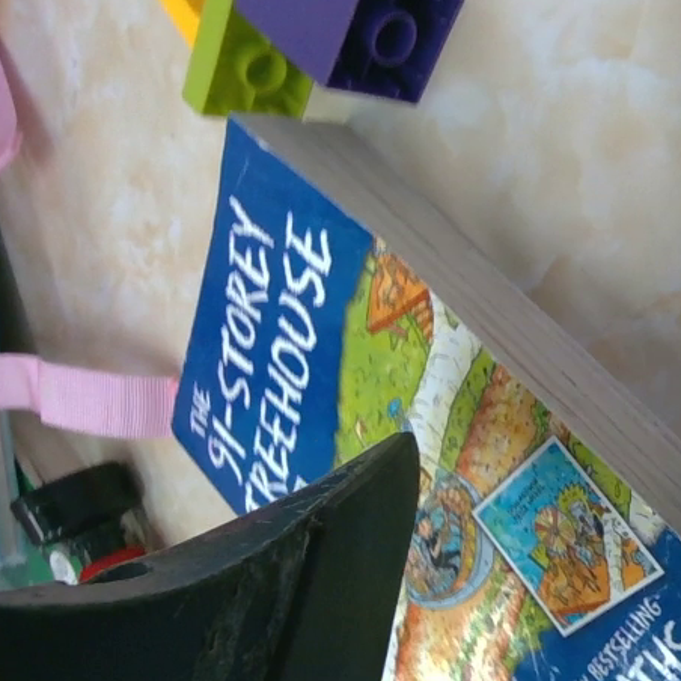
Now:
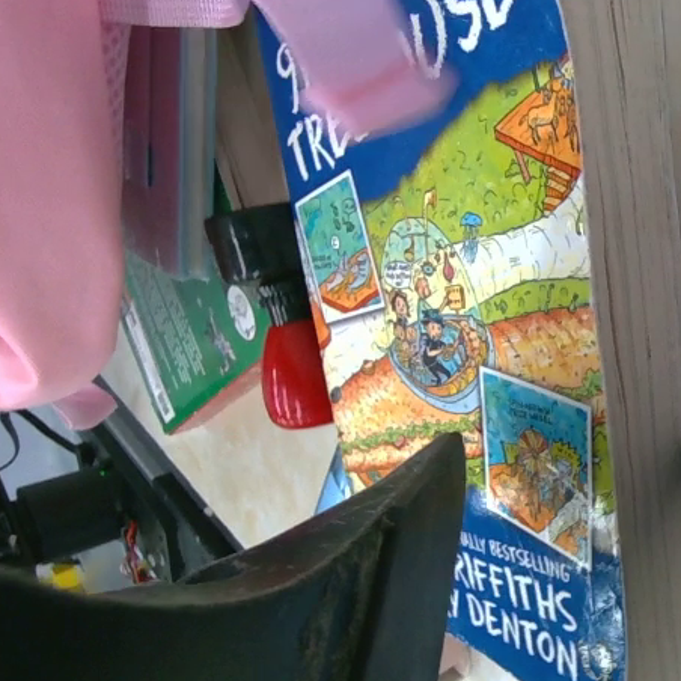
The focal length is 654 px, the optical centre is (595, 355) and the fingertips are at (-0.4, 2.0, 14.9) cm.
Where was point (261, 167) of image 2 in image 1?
[58, 454]
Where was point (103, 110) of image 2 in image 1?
out of view
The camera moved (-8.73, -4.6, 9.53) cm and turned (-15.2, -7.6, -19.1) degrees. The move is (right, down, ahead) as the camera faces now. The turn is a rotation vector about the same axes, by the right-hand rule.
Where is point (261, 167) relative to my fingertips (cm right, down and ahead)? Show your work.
In image 1: (58, 454)
Lens distortion: too large to triangulate
Depth by eye ~ 24.2 cm
Right of the camera = (x - centre x) * depth / focal length = (261 - 595) * 24.2 / 654 = -12.4 cm
Down from the camera = (y - centre y) * depth / focal length = (167 - 355) * 24.2 / 654 = -7.0 cm
From the fingertips = (right, down, depth) - fingertips = (-12.4, -7.0, 24.2) - (-0.4, 2.0, 14.9) = (-12.0, -9.0, 9.3) cm
Would the fingertips close on that exact spot? no
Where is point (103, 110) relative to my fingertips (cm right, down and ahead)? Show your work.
In image 1: out of view, so can't triangulate
Depth by eye ~ 18.7 cm
Right of the camera ~ -14.3 cm
Down from the camera ~ -7.1 cm
From the fingertips = (right, down, depth) - fingertips = (-14.3, -7.1, 18.7) - (-0.4, 2.0, 14.9) = (-13.9, -9.1, 3.8) cm
Would the fingertips close on that exact spot? no
